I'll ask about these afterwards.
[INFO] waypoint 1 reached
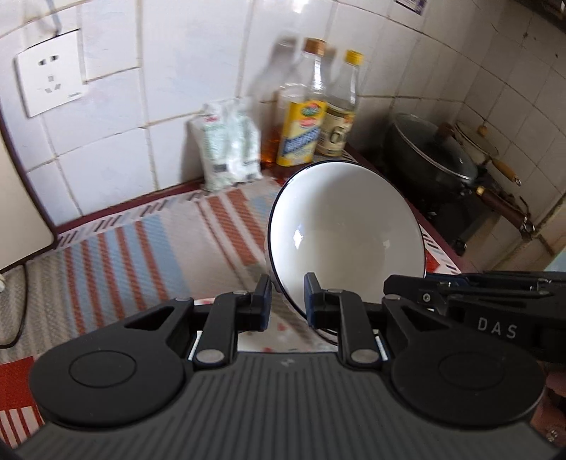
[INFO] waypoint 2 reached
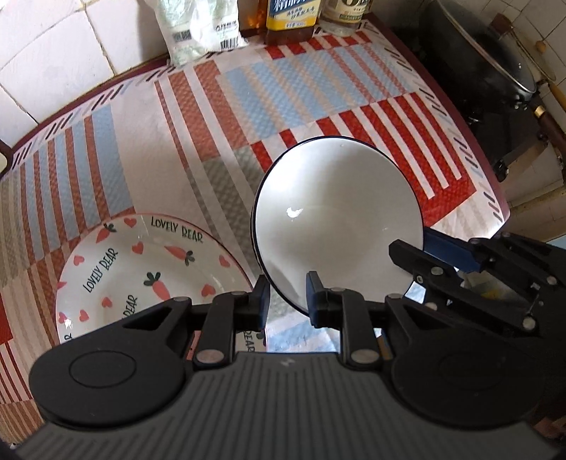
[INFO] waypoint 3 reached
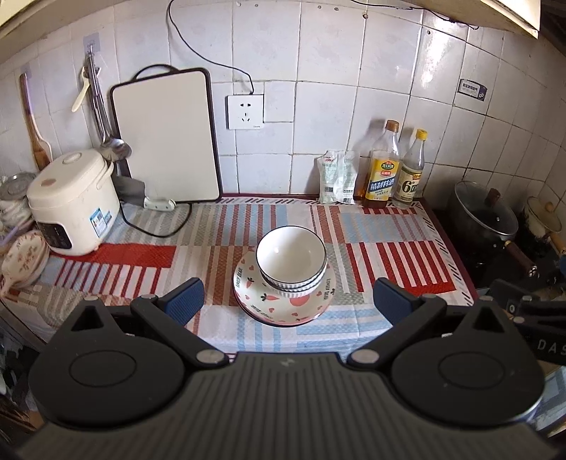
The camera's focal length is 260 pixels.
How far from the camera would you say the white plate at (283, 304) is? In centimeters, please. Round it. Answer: 49 centimetres
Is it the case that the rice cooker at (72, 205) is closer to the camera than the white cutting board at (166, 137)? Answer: yes
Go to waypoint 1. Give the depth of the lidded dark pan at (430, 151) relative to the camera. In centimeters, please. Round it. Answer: 51 centimetres
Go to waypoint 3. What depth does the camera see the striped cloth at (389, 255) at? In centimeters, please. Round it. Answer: 62 centimetres
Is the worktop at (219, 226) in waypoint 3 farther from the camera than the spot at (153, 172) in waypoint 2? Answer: yes
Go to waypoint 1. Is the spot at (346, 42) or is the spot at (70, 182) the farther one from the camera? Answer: the spot at (346, 42)
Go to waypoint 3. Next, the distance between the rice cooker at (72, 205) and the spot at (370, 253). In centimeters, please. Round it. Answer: 73 centimetres
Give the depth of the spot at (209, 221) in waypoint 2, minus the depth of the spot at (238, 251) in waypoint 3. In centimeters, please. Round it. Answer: -36 centimetres
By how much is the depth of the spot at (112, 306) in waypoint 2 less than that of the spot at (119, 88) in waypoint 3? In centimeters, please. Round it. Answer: 32 centimetres
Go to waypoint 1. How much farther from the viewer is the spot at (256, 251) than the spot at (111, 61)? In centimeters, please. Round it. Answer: 16 centimetres
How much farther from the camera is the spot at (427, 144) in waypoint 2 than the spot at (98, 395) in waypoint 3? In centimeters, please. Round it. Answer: 27 centimetres
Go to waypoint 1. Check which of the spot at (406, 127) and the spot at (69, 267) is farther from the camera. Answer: the spot at (406, 127)
